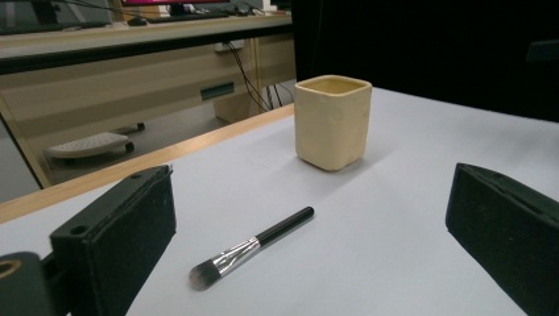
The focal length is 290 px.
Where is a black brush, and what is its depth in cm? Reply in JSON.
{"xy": [214, 267], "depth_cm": 24.9}
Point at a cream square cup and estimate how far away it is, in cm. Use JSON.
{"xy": [332, 96], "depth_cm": 33.2}
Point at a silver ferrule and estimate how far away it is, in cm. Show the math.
Position in the image: (234, 256)
Opposite edges: (216, 267), (258, 240)
Apparent size = sqrt((258 - 216)^2 + (267 - 240)^2) = 50 px
Physical size: about 4.5 cm
Depth = focal length * physical size / apparent size = 290 * 4.5 / 50 = 26.1 cm
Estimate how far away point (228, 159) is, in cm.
43.4
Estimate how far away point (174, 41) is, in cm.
108.3
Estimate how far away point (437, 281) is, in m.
0.236
